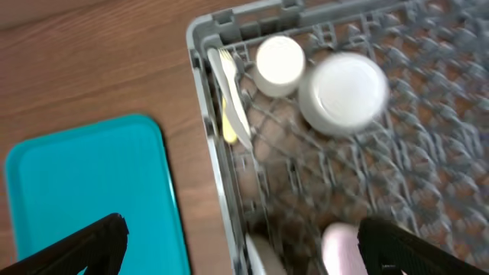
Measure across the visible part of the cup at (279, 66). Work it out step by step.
Real size ≈ 6.0 cm
Opposite edges: (255, 63), (304, 70)
Apparent size = √((304 − 255)² + (70 − 63)²) = 49 px
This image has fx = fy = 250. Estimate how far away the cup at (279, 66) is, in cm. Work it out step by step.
Depth = focal length × real size ÷ apparent size = 250 × 6.0 ÷ 49 = 30.6 cm
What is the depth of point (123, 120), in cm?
43.4
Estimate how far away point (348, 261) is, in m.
0.30
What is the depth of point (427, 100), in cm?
38.3
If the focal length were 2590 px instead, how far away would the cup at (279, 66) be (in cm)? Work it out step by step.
Depth = focal length × real size ÷ apparent size = 2590 × 6.0 ÷ 49 = 317.1 cm
